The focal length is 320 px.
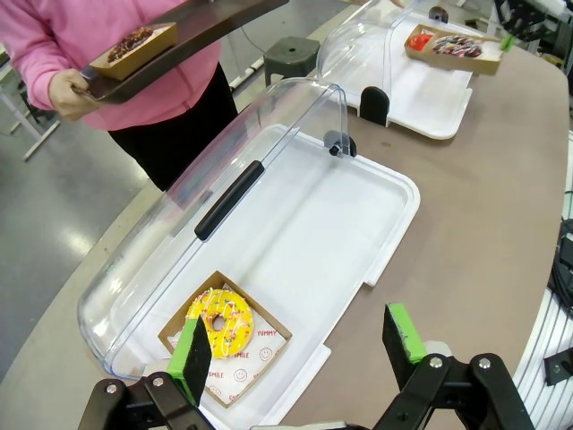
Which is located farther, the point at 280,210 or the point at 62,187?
the point at 62,187

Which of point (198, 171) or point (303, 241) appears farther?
point (303, 241)

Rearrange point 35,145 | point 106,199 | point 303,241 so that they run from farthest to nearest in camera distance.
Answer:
point 35,145 → point 106,199 → point 303,241

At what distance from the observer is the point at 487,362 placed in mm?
84

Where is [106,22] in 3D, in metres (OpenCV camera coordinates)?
(-0.307, -0.337, 0.421)

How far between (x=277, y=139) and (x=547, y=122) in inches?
24.54

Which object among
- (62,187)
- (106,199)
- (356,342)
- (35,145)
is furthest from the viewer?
(35,145)

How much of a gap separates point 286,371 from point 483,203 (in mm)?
399

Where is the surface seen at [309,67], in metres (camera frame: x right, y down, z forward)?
(0.125, -0.805, 1.586)

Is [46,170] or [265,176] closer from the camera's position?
[265,176]

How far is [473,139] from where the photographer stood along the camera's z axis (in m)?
0.525

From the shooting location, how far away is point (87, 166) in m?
1.995

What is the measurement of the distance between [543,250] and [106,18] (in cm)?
82.2

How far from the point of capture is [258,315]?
0.431m

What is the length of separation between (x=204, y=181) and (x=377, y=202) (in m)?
0.279

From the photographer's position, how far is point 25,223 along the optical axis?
1.844 meters

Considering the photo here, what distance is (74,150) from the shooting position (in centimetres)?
211.2

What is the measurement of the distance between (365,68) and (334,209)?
0.361 meters

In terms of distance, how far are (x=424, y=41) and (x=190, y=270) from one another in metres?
0.694

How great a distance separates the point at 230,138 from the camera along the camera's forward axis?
14.08 inches

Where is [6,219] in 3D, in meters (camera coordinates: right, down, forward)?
(-2.234, 0.000, 1.902)

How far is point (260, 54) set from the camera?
224.1 centimetres

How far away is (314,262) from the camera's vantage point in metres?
0.460
